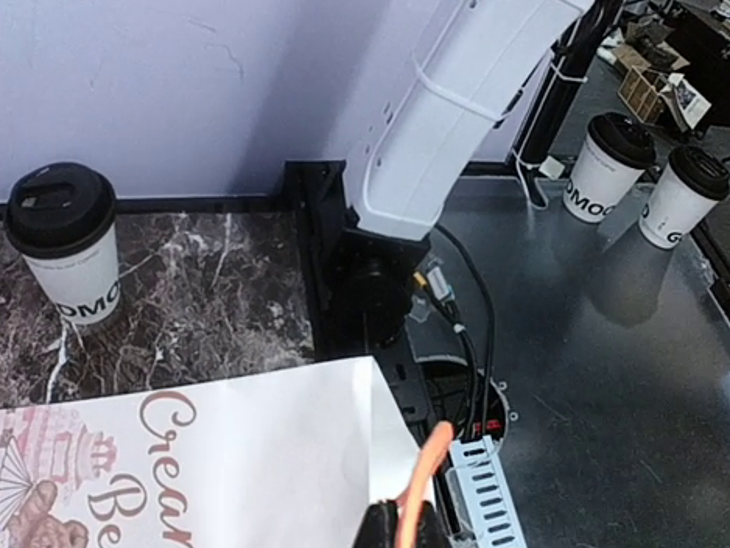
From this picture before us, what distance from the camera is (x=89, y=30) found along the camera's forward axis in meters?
0.41

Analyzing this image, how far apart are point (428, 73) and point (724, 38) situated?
3.16m

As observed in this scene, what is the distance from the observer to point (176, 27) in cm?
43.3

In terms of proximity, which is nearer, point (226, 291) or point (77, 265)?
point (77, 265)

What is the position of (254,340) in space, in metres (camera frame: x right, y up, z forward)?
(-0.092, -0.056, 0.439)

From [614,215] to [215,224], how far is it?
19.19 inches

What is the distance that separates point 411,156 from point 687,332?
43.7cm

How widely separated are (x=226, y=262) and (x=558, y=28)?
356 millimetres

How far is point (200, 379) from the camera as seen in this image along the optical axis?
406mm

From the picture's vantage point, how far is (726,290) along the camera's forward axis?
564mm

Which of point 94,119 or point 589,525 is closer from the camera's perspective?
point 589,525

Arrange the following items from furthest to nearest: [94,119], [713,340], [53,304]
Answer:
[713,340], [94,119], [53,304]

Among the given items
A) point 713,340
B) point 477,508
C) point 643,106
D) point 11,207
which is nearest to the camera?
point 11,207

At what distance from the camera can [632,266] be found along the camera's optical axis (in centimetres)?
58.2

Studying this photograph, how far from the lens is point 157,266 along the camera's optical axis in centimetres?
46.5

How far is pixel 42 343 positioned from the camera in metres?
0.39

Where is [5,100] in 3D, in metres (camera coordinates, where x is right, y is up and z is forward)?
(-0.366, 0.168, 0.435)

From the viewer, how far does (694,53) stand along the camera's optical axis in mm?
2580

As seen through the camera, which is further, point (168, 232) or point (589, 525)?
point (168, 232)

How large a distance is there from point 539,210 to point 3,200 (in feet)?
2.10

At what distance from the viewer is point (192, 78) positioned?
0.48 meters

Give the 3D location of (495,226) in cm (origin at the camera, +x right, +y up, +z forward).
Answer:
(14.5, 5.2, 58.0)

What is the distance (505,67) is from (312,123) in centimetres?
34.0
